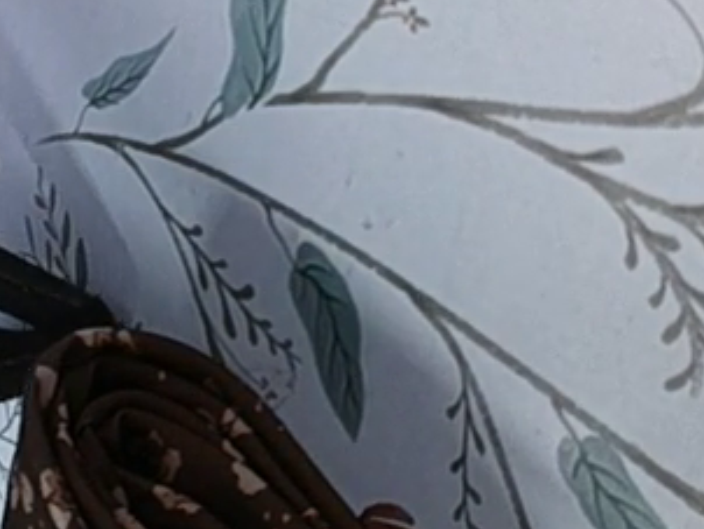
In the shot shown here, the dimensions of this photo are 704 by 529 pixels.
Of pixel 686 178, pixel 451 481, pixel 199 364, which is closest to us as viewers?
pixel 686 178

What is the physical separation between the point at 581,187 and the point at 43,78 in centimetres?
10.8

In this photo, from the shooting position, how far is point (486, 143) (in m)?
0.074

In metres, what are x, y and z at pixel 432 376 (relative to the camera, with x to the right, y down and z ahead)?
(0.009, 0.012, 0.083)

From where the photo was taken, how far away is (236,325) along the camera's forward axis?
0.107 meters

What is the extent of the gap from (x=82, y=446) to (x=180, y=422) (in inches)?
0.54

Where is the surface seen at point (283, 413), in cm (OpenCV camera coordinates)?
(-0.9, 2.0, 10.3)

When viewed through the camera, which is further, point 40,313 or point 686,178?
point 40,313

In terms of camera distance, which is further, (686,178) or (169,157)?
(169,157)

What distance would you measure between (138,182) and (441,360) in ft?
0.198

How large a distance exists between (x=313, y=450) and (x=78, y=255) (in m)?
0.065

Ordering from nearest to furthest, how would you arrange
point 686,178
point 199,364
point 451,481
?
point 686,178 → point 451,481 → point 199,364

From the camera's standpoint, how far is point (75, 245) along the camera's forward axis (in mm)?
139

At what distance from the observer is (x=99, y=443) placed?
88 mm

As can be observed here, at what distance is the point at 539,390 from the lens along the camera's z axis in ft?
0.243

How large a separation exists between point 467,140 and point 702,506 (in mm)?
40

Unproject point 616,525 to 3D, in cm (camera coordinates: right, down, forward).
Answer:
(2.5, 2.4, 6.9)

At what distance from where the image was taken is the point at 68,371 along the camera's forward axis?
9.4 centimetres

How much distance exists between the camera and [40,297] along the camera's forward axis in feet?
0.403

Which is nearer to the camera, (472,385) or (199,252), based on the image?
(472,385)

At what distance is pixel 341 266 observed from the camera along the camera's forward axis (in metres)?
0.090

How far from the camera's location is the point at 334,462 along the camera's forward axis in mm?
97

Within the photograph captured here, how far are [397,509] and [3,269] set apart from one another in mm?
77
